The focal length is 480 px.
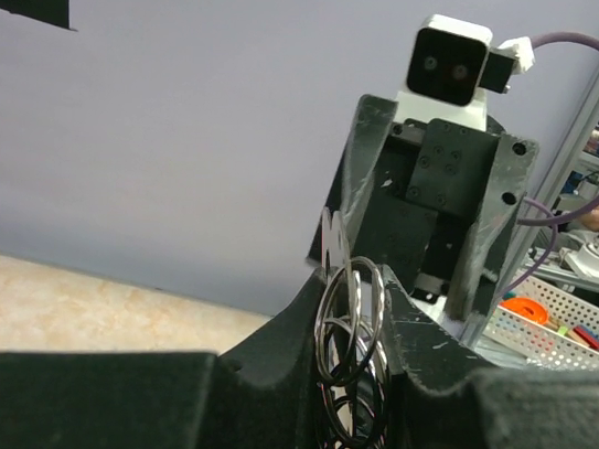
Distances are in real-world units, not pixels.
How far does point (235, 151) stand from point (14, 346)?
0.407 metres

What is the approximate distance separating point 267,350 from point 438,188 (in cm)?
19.5

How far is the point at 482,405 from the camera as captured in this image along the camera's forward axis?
0.035 meters

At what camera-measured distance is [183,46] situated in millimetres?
720

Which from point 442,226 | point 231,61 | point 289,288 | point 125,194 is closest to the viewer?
point 442,226

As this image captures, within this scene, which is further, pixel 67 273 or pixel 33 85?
pixel 67 273

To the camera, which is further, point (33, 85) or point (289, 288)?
point (289, 288)

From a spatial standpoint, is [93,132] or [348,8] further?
[93,132]

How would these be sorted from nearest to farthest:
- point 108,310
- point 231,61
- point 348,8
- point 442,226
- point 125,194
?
1. point 442,226
2. point 348,8
3. point 231,61
4. point 108,310
5. point 125,194

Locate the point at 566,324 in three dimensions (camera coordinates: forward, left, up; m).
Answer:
(1.034, -0.613, -0.231)

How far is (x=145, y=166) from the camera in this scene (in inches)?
31.87

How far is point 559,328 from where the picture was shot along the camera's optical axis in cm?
101.0

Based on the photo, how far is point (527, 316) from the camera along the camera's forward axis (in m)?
0.996

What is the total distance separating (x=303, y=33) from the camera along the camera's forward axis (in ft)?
2.282

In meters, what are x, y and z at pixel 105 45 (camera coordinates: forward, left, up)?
(0.730, 0.284, 0.264)

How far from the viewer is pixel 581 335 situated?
98.9 cm

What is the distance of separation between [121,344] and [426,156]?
23.90 inches

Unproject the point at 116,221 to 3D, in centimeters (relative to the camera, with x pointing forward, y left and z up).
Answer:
(85.8, 31.1, 0.6)

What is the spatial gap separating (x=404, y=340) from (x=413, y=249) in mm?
174

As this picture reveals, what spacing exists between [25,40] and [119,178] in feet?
0.774

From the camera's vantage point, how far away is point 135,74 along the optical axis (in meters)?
0.745

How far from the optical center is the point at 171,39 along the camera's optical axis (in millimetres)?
717

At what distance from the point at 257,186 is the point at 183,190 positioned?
124 millimetres
